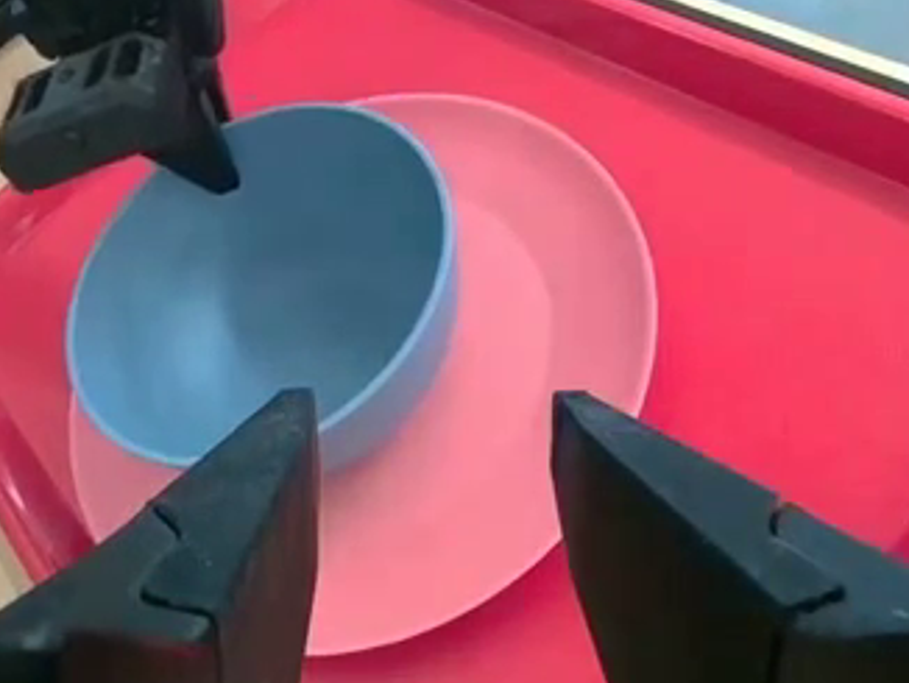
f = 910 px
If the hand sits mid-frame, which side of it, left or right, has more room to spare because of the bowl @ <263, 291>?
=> right
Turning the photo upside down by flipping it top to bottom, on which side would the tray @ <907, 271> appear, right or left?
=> right
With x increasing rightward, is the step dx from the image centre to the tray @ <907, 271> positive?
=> yes
